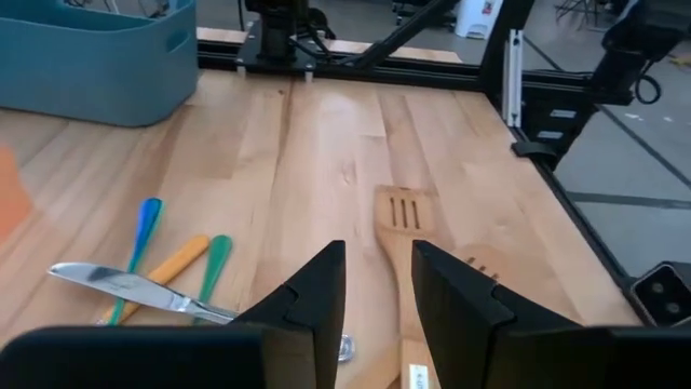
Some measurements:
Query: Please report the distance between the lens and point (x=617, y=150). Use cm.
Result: 227.9
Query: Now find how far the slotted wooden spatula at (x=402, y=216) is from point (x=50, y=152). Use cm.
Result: 38.6
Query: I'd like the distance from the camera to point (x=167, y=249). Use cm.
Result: 30.3
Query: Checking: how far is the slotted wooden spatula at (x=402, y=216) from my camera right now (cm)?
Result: 36.3
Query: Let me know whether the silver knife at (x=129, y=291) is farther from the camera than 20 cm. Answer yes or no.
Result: Yes
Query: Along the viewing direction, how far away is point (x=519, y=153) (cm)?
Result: 47.4
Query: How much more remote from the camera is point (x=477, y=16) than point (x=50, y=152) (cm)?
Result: 316.0
